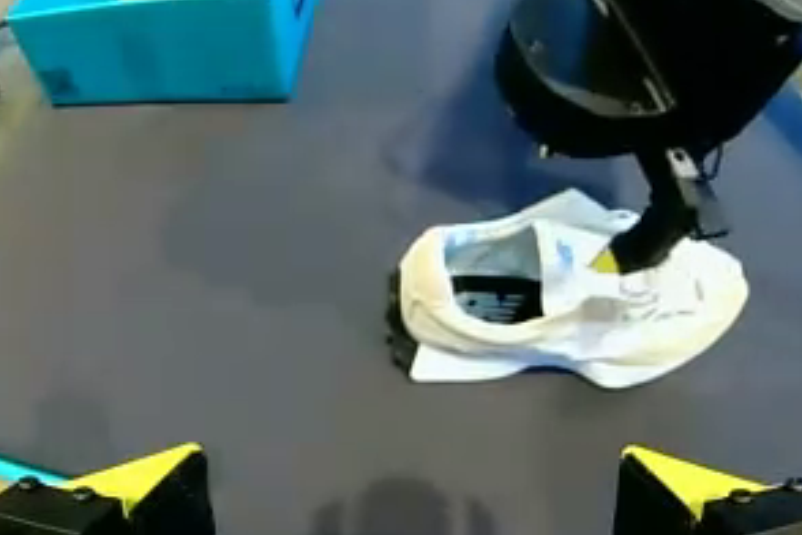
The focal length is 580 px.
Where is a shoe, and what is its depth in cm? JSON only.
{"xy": [511, 293], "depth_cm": 42.4}
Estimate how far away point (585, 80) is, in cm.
19.0
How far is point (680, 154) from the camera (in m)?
0.23
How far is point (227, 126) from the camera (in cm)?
55.8
